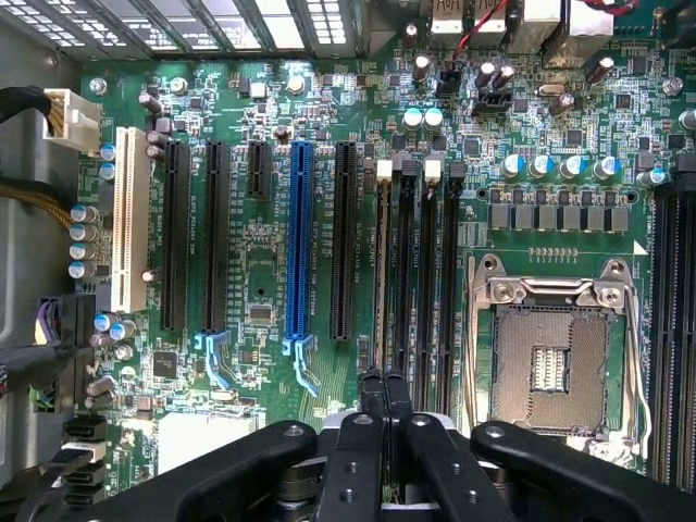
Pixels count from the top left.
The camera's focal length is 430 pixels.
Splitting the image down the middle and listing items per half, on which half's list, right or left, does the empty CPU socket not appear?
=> left
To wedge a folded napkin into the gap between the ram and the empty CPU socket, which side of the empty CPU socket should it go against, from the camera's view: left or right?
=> left
